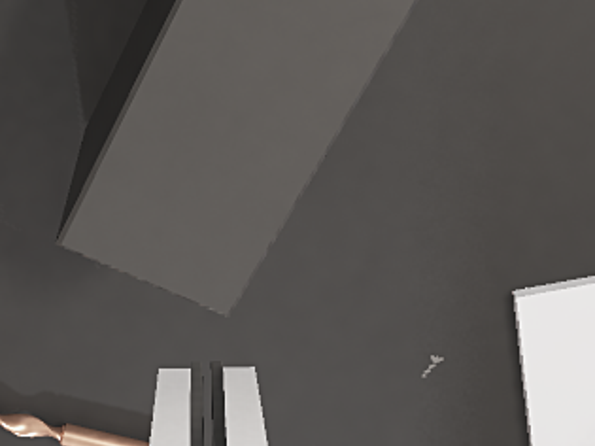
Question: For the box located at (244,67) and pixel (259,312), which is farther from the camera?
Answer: Pixel (259,312).

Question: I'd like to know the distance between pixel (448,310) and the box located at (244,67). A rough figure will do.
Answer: 10 cm.

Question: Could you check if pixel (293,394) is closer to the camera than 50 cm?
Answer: Yes.

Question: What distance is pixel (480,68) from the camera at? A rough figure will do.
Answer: 21 cm.

